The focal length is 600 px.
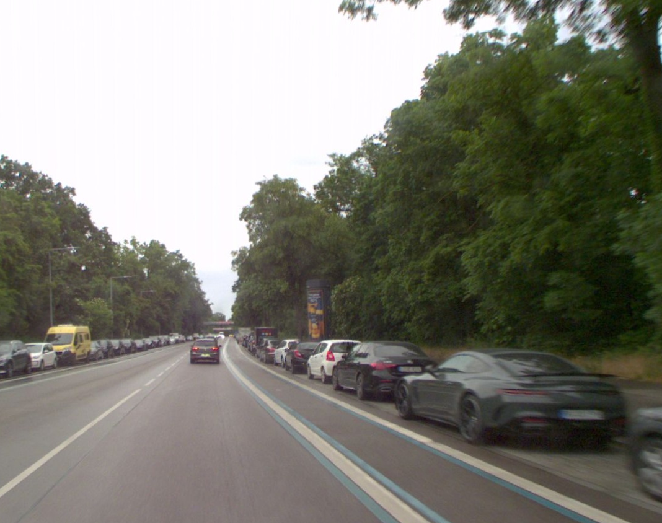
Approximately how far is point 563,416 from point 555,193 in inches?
550

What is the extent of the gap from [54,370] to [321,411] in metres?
21.0

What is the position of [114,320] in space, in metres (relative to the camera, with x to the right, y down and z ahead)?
(-24.20, 6.26, 63.57)

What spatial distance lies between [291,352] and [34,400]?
1366cm

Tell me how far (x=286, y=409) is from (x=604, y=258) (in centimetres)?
1287

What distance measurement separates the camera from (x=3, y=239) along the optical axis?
34.1 metres

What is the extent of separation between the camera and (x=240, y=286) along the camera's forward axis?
70185 millimetres

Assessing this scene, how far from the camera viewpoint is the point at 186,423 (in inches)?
394

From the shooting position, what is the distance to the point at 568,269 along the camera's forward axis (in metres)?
20.3

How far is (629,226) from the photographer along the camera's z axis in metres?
16.2

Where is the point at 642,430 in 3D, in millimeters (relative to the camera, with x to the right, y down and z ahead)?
(2939, 1692, 6692)

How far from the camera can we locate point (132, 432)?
895 centimetres

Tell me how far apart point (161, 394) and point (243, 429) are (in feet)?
20.3

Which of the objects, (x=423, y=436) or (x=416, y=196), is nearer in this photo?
(x=423, y=436)

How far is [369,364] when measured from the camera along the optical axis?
577 inches

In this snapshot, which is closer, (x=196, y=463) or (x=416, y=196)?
(x=196, y=463)

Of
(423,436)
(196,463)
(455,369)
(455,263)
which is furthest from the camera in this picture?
(455,263)

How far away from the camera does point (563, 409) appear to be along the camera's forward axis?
8589mm

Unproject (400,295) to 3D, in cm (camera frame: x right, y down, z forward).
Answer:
(297, 170, 3027)

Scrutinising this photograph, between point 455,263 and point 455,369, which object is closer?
point 455,369

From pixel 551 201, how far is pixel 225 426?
13711 millimetres

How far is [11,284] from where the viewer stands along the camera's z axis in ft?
114

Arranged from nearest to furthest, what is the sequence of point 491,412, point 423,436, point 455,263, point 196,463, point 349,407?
1. point 196,463
2. point 491,412
3. point 423,436
4. point 349,407
5. point 455,263
